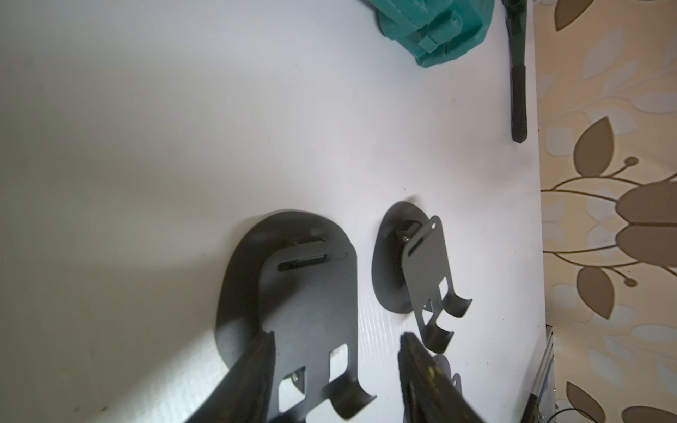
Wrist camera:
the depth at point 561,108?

I'd estimate 51.6 cm.

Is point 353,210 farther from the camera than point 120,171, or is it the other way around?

The more distant is point 353,210.

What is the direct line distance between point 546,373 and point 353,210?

roughly 69.4 cm

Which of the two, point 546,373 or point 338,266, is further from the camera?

Probably point 546,373.

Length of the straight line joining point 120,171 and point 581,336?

approx 86.7 cm

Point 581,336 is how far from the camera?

Around 56.3 cm.

